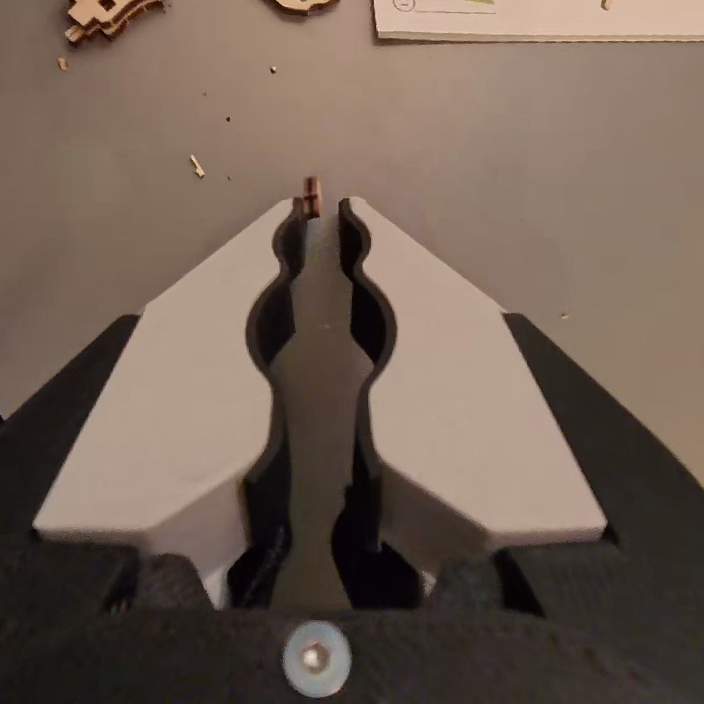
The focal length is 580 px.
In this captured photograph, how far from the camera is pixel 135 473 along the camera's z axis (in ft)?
0.233

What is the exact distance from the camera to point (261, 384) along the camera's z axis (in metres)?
0.083

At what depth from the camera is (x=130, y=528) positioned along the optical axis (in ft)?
0.217

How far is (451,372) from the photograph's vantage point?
0.283ft

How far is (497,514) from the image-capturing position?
0.070 m

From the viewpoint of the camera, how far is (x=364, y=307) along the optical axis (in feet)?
0.342

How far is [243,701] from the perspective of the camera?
5.2cm

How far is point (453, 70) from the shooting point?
0.156 metres
